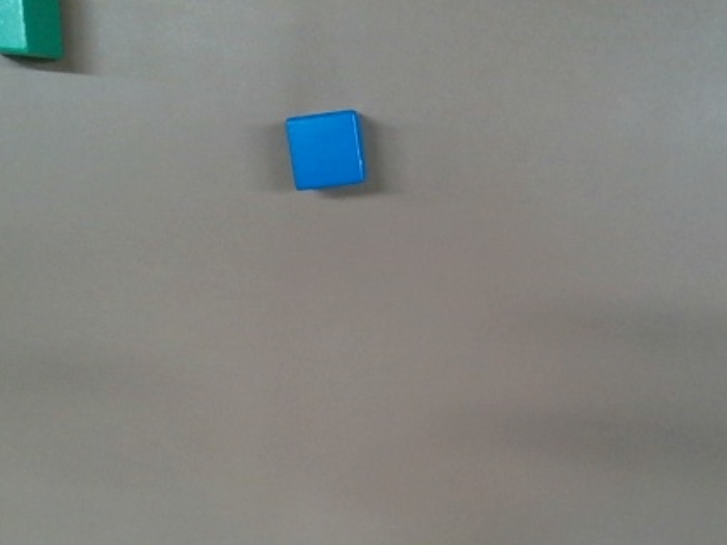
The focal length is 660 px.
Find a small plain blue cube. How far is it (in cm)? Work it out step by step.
Position in the image: (322, 140)
Edges: (321, 112), (331, 187)
Apparent size = sqrt((331 - 321)^2 + (187 - 112)^2) = 76 px
Actual size: about 5.0 cm
Distance from the camera = focal length * actual size / apparent size = 660 * 5.0 / 76 = 43.4 cm
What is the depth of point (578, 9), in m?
0.471
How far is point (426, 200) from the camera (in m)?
0.516
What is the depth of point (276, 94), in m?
0.492
